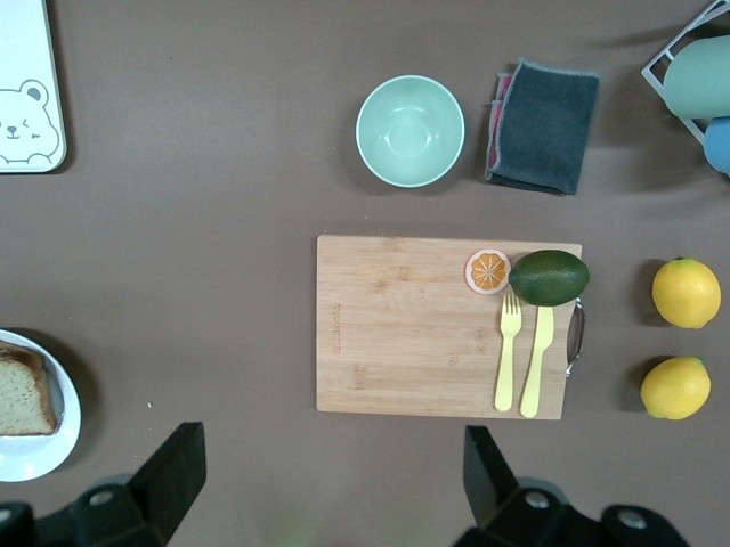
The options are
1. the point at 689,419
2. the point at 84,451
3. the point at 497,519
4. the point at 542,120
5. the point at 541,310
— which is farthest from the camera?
the point at 84,451

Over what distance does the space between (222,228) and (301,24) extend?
0.265 metres

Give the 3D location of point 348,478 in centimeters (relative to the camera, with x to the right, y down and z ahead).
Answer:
(-2.8, 28.9, 62.6)

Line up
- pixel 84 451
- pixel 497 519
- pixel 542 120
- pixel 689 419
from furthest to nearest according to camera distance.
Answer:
pixel 84 451, pixel 689 419, pixel 542 120, pixel 497 519

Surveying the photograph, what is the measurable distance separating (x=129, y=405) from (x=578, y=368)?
0.621 metres

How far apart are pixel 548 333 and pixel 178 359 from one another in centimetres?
49.2

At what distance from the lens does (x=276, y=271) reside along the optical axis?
0.575 metres

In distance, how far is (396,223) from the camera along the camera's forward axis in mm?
558

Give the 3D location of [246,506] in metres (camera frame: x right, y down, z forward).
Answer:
(-0.177, 0.339, 0.642)

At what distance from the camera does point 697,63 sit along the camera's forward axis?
1.425 feet

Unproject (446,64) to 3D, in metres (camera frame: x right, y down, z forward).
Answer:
(0.093, -0.251, 0.521)

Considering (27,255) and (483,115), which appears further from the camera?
(27,255)

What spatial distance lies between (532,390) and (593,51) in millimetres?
420

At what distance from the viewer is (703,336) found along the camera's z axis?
56.9 centimetres

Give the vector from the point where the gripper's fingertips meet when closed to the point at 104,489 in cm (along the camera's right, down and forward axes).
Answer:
(-5.5, -0.7, -5.5)

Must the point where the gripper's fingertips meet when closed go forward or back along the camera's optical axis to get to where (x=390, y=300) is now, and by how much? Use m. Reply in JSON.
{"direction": "forward", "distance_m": 0.397}

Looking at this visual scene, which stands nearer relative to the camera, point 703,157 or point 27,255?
point 703,157

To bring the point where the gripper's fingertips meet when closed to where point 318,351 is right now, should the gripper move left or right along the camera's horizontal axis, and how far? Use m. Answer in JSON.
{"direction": "left", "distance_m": 0.053}

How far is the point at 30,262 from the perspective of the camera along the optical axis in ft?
1.922

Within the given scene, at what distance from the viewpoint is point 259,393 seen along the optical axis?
60.8cm

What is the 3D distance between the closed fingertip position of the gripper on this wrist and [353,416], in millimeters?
465

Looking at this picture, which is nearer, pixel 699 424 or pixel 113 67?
pixel 113 67

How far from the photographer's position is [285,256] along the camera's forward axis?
22.49 inches

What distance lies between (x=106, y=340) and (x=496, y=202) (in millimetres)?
553

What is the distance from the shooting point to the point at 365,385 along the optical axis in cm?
58.6

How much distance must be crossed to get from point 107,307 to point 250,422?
0.250 m

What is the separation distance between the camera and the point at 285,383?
1.980 feet
